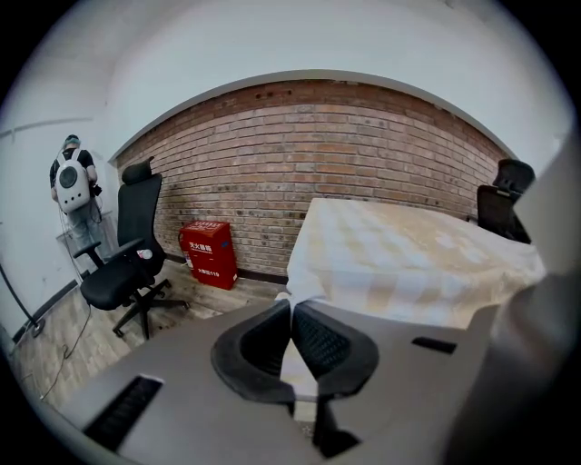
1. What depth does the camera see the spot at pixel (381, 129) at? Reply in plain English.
Somewhere near 58.9 centimeters.
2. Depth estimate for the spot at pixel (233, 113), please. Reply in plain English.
I'd estimate 68.4 centimeters.
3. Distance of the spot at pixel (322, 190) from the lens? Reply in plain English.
I'd estimate 79.3 centimeters.
